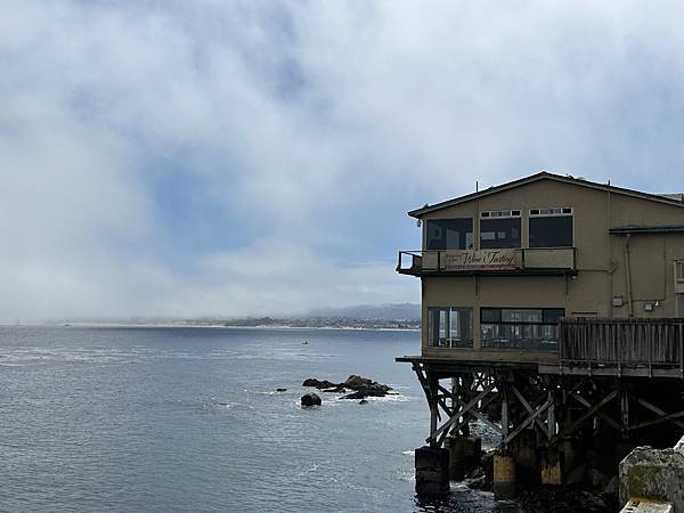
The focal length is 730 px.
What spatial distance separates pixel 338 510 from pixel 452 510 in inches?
205

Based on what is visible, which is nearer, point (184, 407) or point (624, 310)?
point (624, 310)

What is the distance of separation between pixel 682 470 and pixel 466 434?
29.4 m

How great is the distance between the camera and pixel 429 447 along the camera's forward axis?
29.9m

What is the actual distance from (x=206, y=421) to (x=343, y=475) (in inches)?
925

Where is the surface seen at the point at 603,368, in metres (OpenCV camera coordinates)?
(8.92, 3.83, 24.88)

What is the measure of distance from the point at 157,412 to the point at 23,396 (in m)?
19.5

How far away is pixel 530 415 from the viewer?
27.4 meters

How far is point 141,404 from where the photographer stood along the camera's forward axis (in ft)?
229

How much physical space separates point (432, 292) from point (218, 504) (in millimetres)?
13076

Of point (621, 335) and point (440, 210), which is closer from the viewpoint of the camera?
point (621, 335)

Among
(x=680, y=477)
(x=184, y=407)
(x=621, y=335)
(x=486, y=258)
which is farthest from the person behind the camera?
(x=184, y=407)

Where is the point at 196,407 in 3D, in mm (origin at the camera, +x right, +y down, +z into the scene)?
(-13270, 13790, 66625)

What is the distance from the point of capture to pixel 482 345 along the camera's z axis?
1142 inches

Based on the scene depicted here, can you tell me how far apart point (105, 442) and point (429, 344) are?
27178 mm

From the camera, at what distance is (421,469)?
97.8ft

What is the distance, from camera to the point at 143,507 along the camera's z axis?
3123cm

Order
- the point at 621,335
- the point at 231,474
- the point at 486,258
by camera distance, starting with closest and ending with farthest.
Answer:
the point at 621,335 → the point at 486,258 → the point at 231,474

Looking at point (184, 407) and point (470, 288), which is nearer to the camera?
point (470, 288)

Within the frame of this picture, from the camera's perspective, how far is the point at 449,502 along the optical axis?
28406 millimetres

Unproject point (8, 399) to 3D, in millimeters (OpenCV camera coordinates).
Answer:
(-32613, 13993, 71375)

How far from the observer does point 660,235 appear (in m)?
27.0

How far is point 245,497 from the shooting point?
3275cm
